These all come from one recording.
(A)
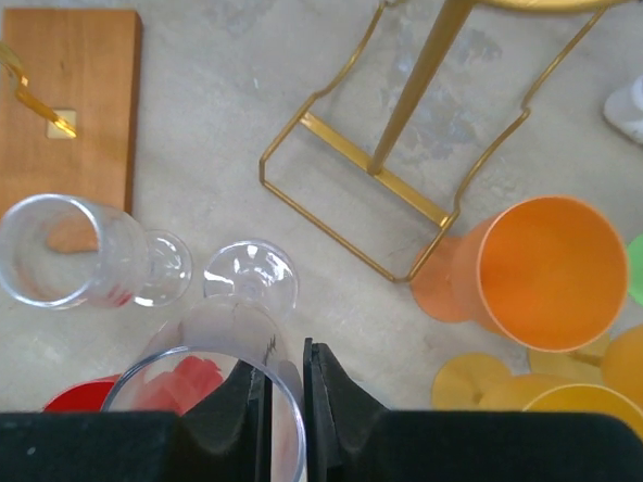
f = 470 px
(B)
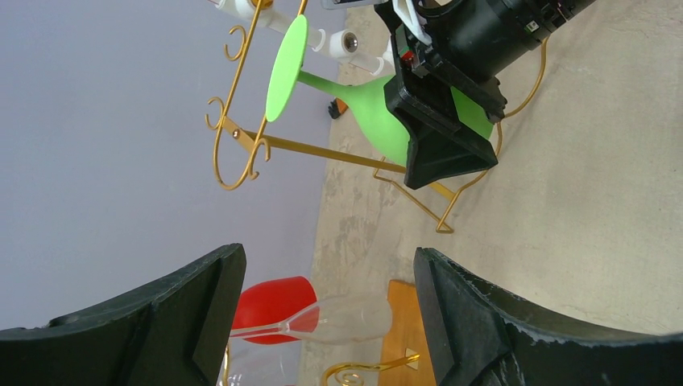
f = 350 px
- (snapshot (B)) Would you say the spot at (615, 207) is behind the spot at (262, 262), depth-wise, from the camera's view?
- No
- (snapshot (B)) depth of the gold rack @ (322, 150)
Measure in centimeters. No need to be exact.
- Approximately 38 centimeters
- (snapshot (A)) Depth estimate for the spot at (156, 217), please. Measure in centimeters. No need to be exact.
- Approximately 41 centimeters
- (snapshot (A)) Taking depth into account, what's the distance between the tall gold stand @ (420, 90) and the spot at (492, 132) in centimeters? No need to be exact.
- Approximately 23 centimeters
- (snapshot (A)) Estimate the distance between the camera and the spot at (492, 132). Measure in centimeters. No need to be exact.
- Approximately 44 centimeters
